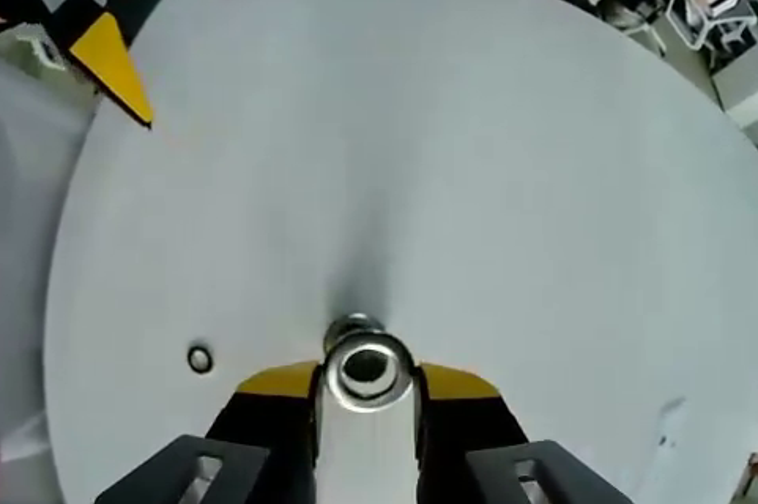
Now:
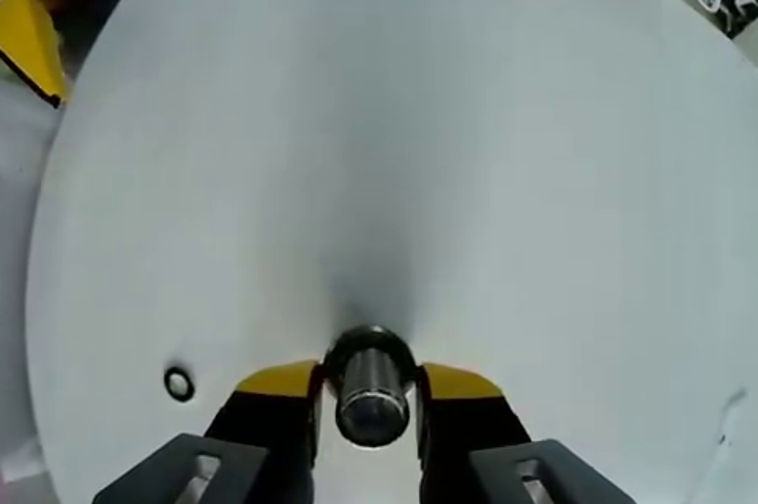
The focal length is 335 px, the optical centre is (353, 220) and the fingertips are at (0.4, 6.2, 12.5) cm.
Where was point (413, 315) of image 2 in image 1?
[398, 315]
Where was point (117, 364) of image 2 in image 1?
[139, 346]
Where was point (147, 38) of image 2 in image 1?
[174, 65]
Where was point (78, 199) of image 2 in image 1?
[106, 201]
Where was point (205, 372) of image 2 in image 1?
[220, 352]
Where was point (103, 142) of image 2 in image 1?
[132, 154]
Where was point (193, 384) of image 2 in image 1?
[213, 359]
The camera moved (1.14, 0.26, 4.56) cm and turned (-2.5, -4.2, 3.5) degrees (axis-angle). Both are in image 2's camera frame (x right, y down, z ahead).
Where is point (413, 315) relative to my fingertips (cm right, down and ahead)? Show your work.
In image 1: (398, 315)
Lens distortion: small
Without the rotation = (398, 315) rotated by (2.5, 4.2, -3.5) degrees = (428, 297)
Disparity in y = 297 - 315 = -18 px
Pixels from centre = 297 - 220 = 77 px
Depth = (focal length * move down - pixels from centre * move ahead) / disparity = (335 * 0.26 - 77 * 4.56) / (-18) = (87.1 - 351.12) / (-18) = -264.02 / (-18) = 14.7 cm
Right of the camera ~ 2.7 cm
Down from the camera ~ 4.4 cm
Offset = (right, down, depth) - fingertips = (2.7, 4.4, 14.7) - (0.4, 6.2, 12.5) = (2.3, -1.8, 2.2) cm
If I closed now, would that point be between the fingertips? no
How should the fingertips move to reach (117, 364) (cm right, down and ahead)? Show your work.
In image 1: (139, 346)
Lens distortion: too large to triangulate
Estimated depth ~ 13.8 cm
Right of the camera ~ -13.0 cm
Down from the camera ~ 8.0 cm
Offset = (right, down, depth) - fingertips = (-13.0, 8.0, 13.8) - (0.4, 6.2, 12.5) = (-13.4, 1.8, 1.3) cm
If I closed now, would that point be between the fingertips? no
